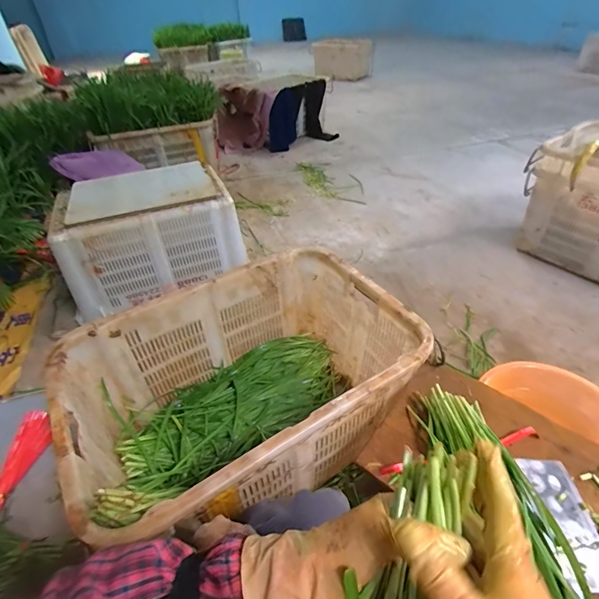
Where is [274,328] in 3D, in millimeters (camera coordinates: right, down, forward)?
(-75, 89, 1104)

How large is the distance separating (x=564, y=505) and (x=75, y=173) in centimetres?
223.7

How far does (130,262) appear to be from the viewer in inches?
49.79

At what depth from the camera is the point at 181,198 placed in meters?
1.29

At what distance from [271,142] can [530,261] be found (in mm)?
1972

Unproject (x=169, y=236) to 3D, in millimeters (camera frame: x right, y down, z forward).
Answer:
(-458, -220, 1277)

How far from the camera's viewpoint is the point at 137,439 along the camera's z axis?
0.83m

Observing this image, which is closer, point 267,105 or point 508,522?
point 508,522

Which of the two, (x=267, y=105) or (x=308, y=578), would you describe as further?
(x=267, y=105)

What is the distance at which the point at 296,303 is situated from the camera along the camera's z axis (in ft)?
3.58

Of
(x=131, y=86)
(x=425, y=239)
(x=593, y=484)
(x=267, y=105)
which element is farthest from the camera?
(x=267, y=105)

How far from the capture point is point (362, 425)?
741 mm

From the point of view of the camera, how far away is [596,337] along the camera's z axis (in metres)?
1.16

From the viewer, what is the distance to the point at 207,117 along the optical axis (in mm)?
2110

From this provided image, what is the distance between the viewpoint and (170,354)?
93.6cm

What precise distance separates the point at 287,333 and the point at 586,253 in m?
1.17

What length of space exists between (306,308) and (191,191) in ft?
1.95

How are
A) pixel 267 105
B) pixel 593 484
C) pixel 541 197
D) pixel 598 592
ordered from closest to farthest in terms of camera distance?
pixel 598 592 < pixel 593 484 < pixel 541 197 < pixel 267 105

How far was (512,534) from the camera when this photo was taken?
230 mm

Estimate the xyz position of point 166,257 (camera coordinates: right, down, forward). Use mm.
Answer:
(-480, -151, 1309)

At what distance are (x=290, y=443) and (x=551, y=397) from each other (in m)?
0.76

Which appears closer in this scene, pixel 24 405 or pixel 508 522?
pixel 508 522

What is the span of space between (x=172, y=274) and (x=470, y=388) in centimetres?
105.5
